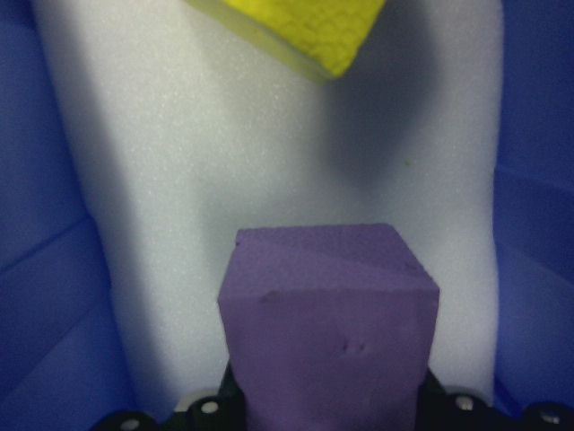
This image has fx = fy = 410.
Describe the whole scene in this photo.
A gripper at the bottom edge is holding a purple foam-like block above a white padded surface. Blue walls rise on the left and right, as in a bin. Part of a bright yellow object with a textured surface shows at the top.
How far is the point at (232, 413) from the purple block @ (328, 315)?
3.5 centimetres
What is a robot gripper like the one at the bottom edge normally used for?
It is normally used for grasping, holding and moving objects.
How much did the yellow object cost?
Can't tell from the photo.
Estimate depth: the purple block @ (328, 315).
11.2 centimetres
